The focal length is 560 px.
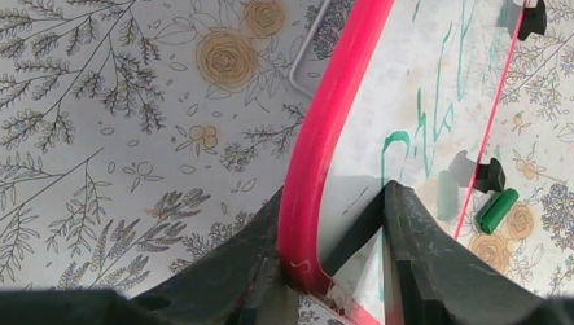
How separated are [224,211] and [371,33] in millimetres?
257

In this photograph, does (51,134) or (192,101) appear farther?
(192,101)

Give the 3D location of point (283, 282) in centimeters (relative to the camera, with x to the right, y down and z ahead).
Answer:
(0.0, 2.1, 9.9)

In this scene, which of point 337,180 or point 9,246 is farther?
point 9,246

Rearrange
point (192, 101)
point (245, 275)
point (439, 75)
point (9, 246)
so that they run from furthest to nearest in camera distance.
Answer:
point (192, 101) → point (9, 246) → point (439, 75) → point (245, 275)

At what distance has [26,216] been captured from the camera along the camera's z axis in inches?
12.23

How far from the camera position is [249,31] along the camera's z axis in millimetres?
364

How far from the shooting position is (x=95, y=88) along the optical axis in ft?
1.079

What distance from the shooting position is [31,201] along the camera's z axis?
0.312 m

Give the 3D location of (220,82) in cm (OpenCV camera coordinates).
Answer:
(-4.0, -5.0, 35.3)

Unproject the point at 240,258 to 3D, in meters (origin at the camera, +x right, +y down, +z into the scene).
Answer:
(-0.007, 0.016, 0.094)

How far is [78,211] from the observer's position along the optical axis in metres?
0.319

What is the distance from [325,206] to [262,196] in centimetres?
25.3

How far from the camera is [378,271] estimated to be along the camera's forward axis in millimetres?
151

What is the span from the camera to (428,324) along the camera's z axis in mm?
70

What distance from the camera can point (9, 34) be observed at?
0.318 metres

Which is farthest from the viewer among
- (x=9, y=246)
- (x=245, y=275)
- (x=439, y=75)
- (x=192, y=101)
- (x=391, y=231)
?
(x=192, y=101)

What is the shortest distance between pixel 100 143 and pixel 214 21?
10.2 cm

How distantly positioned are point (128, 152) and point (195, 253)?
0.228 ft

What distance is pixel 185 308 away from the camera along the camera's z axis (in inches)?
2.81

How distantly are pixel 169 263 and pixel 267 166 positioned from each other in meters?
0.082

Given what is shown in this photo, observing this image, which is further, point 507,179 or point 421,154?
point 507,179

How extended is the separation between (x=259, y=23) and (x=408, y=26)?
25.7cm
